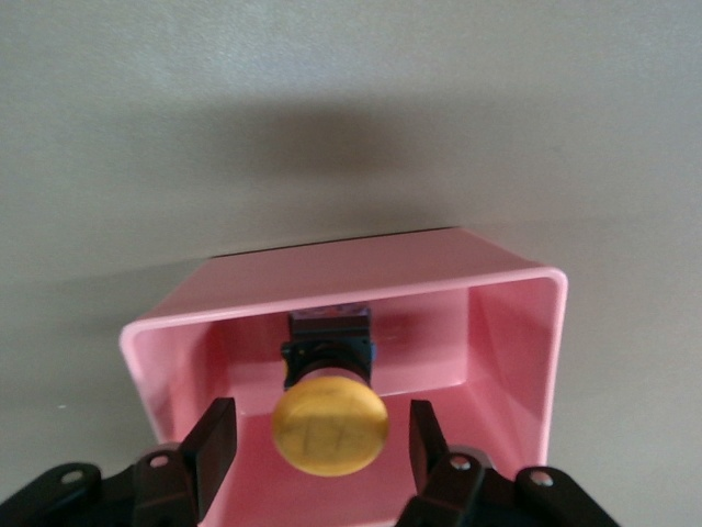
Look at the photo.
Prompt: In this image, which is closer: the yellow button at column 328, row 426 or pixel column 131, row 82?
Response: The yellow button at column 328, row 426 is the nearer one.

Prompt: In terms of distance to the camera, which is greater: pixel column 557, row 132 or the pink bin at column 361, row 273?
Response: Probably pixel column 557, row 132.

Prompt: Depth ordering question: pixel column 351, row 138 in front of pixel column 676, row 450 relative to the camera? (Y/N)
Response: Y

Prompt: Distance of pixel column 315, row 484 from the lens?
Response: I'd say 7.6 in.

